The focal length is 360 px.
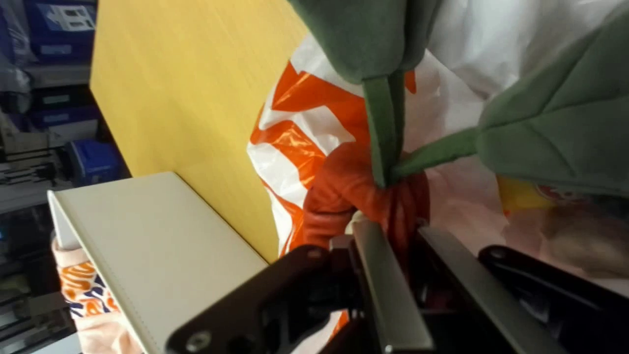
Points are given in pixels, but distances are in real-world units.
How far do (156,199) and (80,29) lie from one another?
147.44 inches

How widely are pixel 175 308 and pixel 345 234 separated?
10.65 inches

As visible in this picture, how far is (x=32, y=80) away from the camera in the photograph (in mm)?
3351

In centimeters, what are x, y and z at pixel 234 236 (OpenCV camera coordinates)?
(-10.6, 7.5, 46.9)

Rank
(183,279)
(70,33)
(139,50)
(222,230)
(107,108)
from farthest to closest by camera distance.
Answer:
1. (70,33)
2. (107,108)
3. (139,50)
4. (222,230)
5. (183,279)

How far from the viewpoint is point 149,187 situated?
1.677ft

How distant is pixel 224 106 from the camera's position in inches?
16.82

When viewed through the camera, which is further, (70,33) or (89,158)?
(89,158)

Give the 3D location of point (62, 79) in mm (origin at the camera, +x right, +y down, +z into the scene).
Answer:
(-2482, -975, 3538)

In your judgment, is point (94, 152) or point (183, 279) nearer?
point (183, 279)

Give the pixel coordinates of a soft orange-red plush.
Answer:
[334, 187]

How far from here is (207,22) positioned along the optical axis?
1.339 feet

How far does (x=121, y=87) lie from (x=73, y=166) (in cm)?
417.8

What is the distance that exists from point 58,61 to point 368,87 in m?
4.196

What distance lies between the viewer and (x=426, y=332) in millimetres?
74

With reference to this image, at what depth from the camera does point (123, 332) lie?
0.526 meters

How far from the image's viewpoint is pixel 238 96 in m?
0.402

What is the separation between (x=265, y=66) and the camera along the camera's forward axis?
357 millimetres
